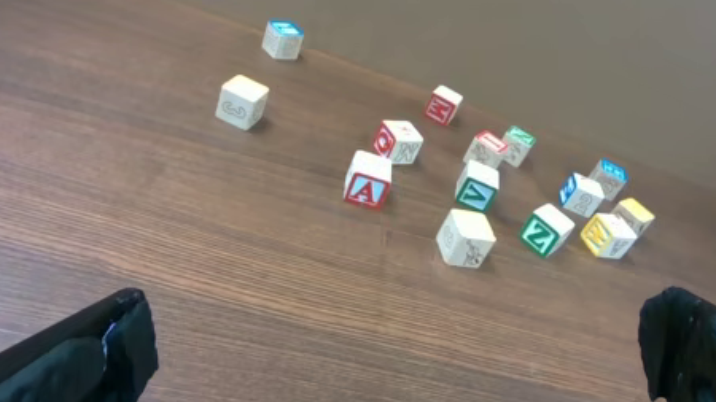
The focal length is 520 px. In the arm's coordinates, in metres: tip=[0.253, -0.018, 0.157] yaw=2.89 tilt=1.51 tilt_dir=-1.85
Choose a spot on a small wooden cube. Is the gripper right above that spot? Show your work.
Small wooden cube: pixel (244, 92)
Spot straight below the gripper: below the image
Gap right in the image ≈ -0.082 m
Gap up in the image ≈ 0.304 m
Image right, in the arm's axes = (cos(yaw), sin(yaw)) = (cos(2.89), sin(2.89)) = (-0.969, 0.249)
Image up, in the arm's axes = (-sin(yaw), cos(yaw)) = (-0.249, -0.969)
Move = gap right × image right + gap up × image up = -0.082 × (-0.969, 0.249) + 0.304 × (-0.249, -0.969) = (0.004, -0.315) m
New position = tip + move = (0.253, -0.018) + (0.004, -0.315) = (0.257, -0.333) m
Distance to move = √(0.004² + (-0.315)²) = 0.315 m
Lined up (within 0.02 m)? 0.315 ≥ 0.02, so no
